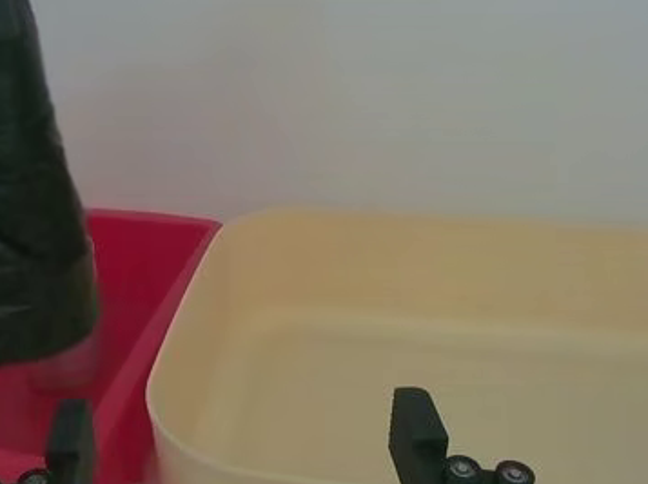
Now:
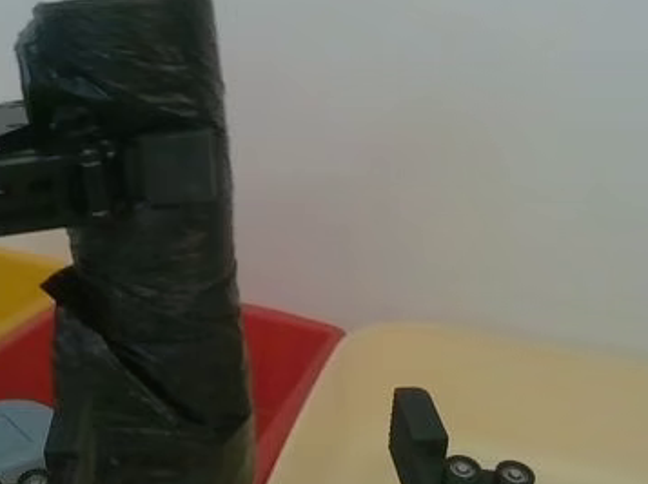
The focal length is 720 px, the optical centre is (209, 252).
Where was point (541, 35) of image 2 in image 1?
out of view
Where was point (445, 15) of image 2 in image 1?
out of view
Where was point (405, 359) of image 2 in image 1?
[280, 244]
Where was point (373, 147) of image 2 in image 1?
[231, 45]
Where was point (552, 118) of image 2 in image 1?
[394, 2]
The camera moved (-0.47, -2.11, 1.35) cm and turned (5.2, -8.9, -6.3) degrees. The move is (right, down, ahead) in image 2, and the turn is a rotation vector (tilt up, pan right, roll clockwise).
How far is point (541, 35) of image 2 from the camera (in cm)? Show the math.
In image 1: out of view, so can't triangulate
Depth by eye ~ 42.7 cm
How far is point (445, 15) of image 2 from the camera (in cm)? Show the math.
In image 1: out of view, so can't triangulate
Depth by eye ~ 44.4 cm
